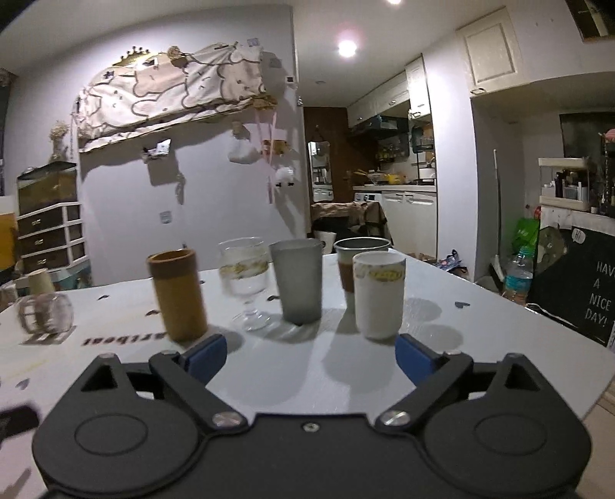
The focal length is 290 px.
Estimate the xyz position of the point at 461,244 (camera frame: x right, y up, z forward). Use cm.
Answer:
(96.8, 14.5, 170.8)

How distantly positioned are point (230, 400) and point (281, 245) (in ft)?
0.740

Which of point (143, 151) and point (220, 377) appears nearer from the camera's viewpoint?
point (220, 377)

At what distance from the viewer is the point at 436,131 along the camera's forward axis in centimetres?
172.2

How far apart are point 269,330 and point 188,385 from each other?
331mm

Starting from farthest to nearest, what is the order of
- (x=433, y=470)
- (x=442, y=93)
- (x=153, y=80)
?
1. (x=442, y=93)
2. (x=153, y=80)
3. (x=433, y=470)

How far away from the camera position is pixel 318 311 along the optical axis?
41.1cm

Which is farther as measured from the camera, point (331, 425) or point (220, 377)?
point (220, 377)

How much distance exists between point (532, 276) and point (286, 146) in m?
1.445

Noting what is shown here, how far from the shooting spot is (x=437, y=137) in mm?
1741

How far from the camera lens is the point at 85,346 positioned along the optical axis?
33.3 cm

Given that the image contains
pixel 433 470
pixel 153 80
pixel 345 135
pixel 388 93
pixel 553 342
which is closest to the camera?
pixel 433 470

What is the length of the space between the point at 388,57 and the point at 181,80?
1579 millimetres

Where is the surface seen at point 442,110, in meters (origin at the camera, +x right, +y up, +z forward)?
(0.877, 1.065, 1.599)

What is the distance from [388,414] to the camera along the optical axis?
57 millimetres

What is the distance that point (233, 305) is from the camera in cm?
48.7

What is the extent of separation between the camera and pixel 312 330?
384mm

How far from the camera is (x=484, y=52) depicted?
1036 mm

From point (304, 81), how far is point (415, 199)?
5.054 feet

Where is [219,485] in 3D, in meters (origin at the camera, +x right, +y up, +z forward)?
(-0.016, -0.038, 0.037)

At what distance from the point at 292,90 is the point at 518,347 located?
4.401 feet

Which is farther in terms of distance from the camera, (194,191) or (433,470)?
(194,191)

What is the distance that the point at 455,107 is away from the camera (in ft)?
4.786
